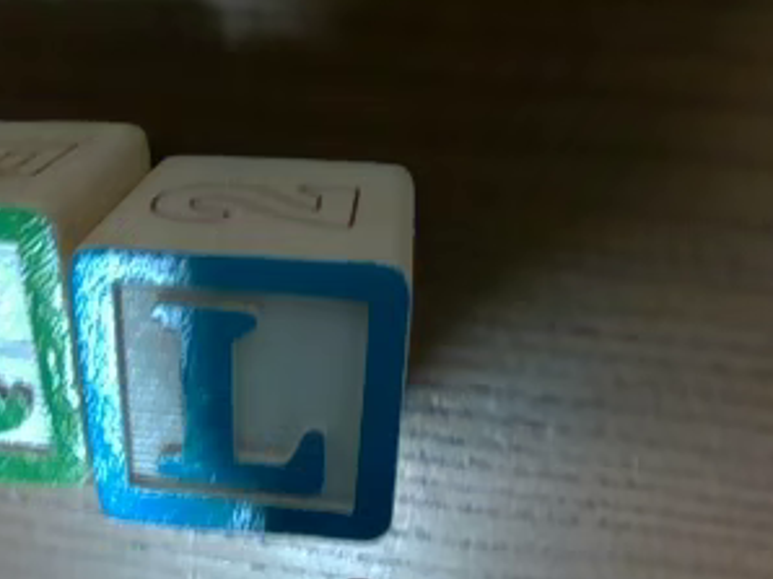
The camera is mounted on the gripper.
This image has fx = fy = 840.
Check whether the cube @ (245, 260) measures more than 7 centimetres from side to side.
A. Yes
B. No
B.
